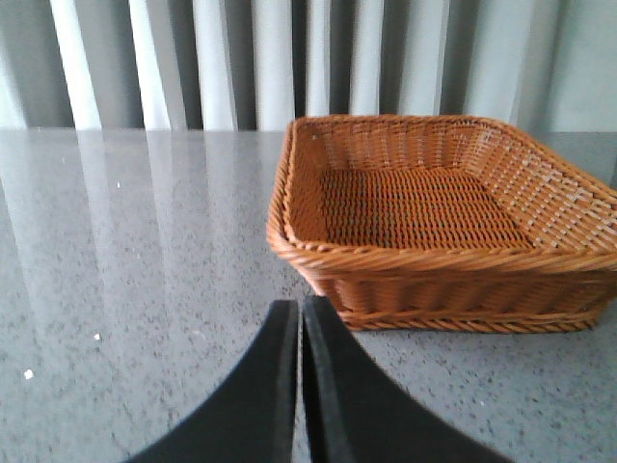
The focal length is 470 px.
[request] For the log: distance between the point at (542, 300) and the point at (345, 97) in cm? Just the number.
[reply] 54.9
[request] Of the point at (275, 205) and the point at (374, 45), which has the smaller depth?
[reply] point at (275, 205)
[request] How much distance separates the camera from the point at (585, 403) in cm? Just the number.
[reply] 25.2
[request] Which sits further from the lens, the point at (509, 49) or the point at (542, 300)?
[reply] point at (509, 49)
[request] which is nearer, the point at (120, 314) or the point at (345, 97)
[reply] point at (120, 314)
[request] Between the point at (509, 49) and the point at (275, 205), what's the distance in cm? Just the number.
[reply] 53.9
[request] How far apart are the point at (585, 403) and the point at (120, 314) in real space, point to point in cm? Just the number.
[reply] 28.5
